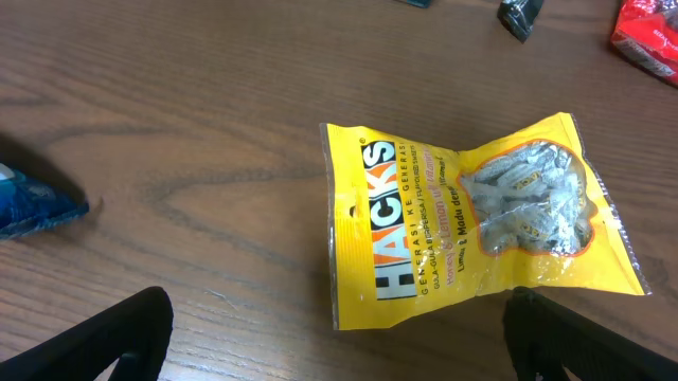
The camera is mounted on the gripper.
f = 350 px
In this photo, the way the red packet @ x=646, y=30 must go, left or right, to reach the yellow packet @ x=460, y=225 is left.
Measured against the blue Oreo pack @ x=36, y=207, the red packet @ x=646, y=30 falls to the right in the image.
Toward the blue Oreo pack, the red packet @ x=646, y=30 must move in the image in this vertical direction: down.
